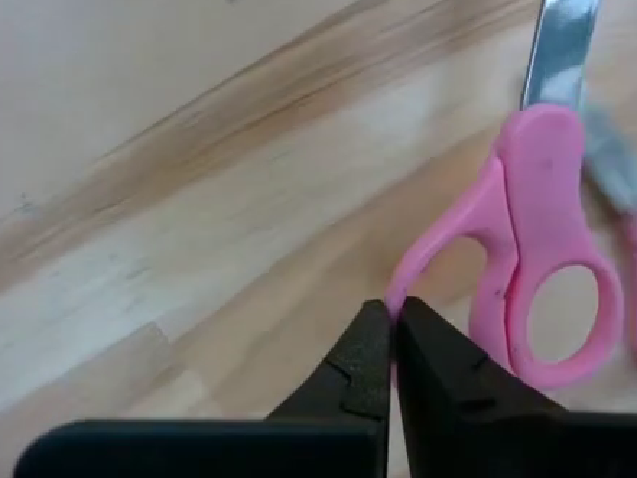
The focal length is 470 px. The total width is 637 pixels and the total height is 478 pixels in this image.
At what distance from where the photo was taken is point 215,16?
0.370 feet

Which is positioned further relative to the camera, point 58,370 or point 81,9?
point 58,370

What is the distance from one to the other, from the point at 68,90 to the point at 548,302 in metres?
0.145

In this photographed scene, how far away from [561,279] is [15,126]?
0.508 feet

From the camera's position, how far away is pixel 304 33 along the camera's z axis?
0.377 ft

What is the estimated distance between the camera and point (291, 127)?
12.1cm

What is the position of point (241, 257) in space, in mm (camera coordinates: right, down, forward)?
(-21, 5, 131)

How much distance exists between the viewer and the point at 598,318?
13.7 centimetres

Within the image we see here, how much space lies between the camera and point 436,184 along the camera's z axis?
0.128m

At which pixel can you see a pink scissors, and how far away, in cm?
[540,247], 11.2 cm

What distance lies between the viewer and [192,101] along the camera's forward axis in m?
0.118

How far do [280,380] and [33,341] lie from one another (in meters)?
0.071

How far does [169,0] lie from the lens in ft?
0.365

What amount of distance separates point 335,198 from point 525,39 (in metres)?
0.064

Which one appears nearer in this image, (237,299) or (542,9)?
(542,9)

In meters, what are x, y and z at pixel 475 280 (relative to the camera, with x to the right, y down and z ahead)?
(0.047, 0.012, 0.136)

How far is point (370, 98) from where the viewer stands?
0.120 meters
